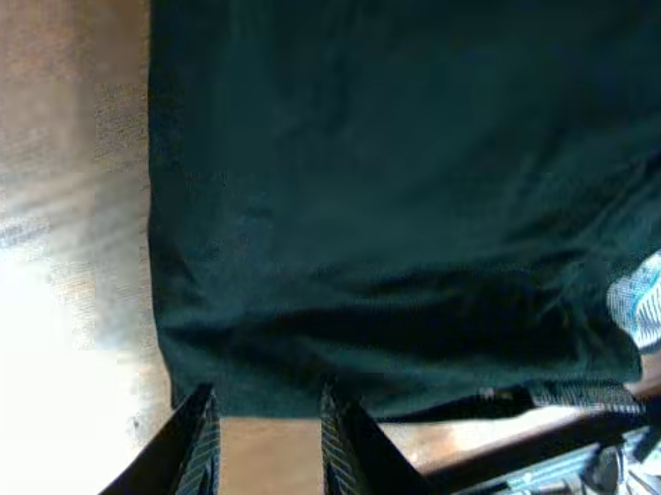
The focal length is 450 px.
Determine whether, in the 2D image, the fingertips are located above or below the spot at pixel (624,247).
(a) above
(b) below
(b) below
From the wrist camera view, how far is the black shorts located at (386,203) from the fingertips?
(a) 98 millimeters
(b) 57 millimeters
(a) 98 millimeters
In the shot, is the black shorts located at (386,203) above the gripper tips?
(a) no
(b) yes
(b) yes
